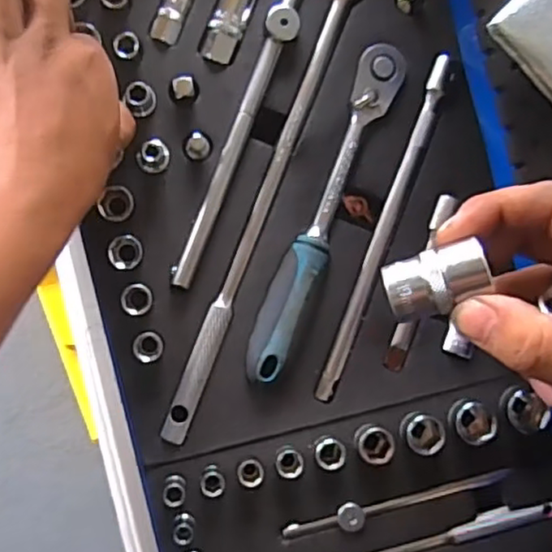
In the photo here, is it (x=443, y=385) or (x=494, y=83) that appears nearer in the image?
(x=494, y=83)

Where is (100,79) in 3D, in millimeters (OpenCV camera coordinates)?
(-94, -105, 336)

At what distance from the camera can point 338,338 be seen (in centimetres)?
44.7

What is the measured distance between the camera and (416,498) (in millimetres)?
455

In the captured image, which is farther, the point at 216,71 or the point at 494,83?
the point at 216,71

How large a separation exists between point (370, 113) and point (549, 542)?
32.4cm

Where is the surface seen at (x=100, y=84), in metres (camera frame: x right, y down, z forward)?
(-0.094, -0.102, 0.336)

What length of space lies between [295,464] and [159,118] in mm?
249

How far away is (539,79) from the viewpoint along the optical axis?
0.363 meters

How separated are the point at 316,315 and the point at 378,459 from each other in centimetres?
10.2

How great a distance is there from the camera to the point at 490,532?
0.463 meters

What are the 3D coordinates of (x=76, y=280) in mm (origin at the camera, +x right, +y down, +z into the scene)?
(-123, 3, 390)

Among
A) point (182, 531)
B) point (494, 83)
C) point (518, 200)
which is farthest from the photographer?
point (182, 531)

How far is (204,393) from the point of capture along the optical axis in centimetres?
43.4

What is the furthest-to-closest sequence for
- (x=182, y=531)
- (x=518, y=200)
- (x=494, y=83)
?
(x=182, y=531)
(x=494, y=83)
(x=518, y=200)

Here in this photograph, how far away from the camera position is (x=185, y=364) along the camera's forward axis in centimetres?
43.3

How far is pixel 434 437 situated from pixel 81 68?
32.4 centimetres

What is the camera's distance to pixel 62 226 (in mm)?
316

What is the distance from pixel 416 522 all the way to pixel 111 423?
0.220m

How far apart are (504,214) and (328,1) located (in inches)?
10.06

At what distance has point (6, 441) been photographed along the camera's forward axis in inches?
47.17

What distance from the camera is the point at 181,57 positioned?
17.01 inches
